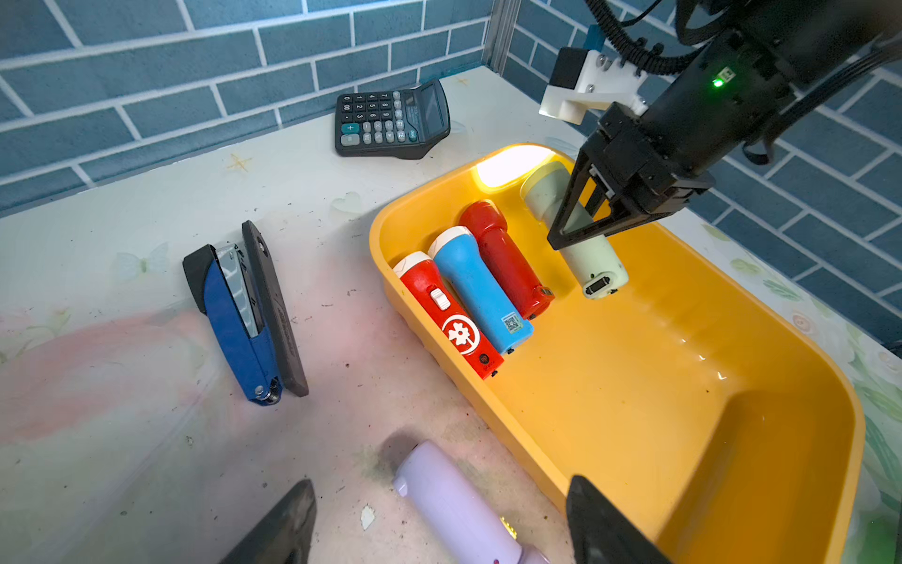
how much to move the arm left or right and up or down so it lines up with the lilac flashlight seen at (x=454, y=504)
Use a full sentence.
The alignment correction needed for the lilac flashlight seen at (x=454, y=504) in the tool frame is 0.3 in to the right and 4.2 in down.
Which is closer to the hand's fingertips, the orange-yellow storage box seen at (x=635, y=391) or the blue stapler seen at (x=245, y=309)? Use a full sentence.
Of the orange-yellow storage box seen at (x=635, y=391) and the blue stapler seen at (x=245, y=309), the fingers are closer to the blue stapler.
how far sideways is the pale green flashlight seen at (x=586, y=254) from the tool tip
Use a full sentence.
The off-center distance of the pale green flashlight seen at (x=586, y=254) from the gripper centerline is 5.0 in to the right.
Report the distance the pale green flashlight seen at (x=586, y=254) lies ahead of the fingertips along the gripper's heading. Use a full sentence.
To be level with the pale green flashlight seen at (x=586, y=254), the gripper must still advance 8.0 in.
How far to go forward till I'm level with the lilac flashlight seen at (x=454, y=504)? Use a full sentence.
The fingertips would draw even with the lilac flashlight seen at (x=454, y=504) after a forward move of 2.4 in.
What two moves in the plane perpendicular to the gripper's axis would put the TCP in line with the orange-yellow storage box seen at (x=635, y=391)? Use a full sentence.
To line the gripper up with the orange-yellow storage box seen at (x=635, y=391) in its own frame, it should move 7.0 in to the right and 4.4 in down.
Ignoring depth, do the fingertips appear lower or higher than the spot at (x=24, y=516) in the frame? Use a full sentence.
In the frame, the fingertips appear higher than the spot at (x=24, y=516).
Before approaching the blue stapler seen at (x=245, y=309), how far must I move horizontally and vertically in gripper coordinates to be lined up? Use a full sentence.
Aligning the claw with the blue stapler seen at (x=245, y=309) in the tool frame takes 6.1 in to the left and 1.1 in down.
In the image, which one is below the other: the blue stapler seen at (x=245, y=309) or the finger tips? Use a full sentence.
In the image, the finger tips are below the blue stapler seen at (x=245, y=309).
